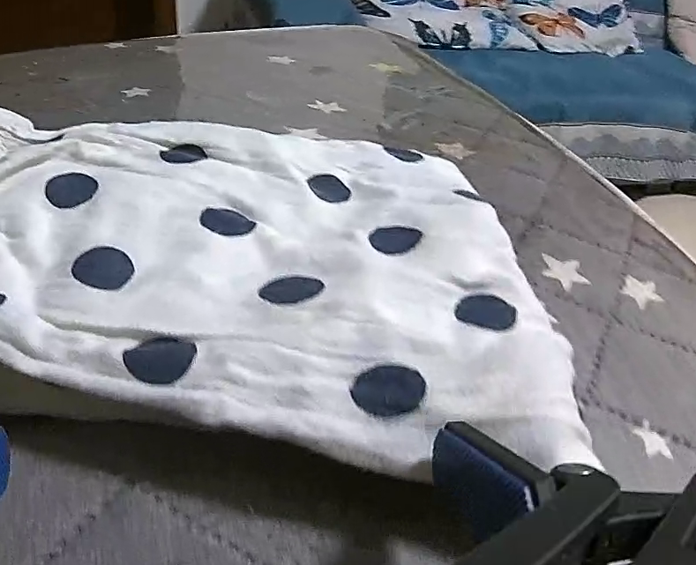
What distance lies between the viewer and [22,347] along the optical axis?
166mm

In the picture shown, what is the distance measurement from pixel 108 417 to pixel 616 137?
5.934ft

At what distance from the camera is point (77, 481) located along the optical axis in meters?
0.159

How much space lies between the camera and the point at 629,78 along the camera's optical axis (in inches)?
72.97

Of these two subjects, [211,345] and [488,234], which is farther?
[488,234]

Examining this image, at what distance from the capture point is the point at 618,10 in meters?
2.136

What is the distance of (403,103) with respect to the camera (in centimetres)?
42.9

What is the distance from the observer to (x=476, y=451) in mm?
116

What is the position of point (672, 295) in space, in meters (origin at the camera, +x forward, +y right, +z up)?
(0.256, 0.140, -0.006)

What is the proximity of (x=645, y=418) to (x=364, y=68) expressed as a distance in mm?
373

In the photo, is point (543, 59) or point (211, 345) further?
point (543, 59)

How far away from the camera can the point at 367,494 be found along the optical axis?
0.167 metres

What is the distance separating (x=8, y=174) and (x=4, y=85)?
26.6cm

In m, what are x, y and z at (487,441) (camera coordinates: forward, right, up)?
(0.122, 0.027, -0.030)

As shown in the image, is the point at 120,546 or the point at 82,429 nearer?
the point at 120,546

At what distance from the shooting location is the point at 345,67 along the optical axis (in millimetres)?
492

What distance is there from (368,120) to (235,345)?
25.3 centimetres
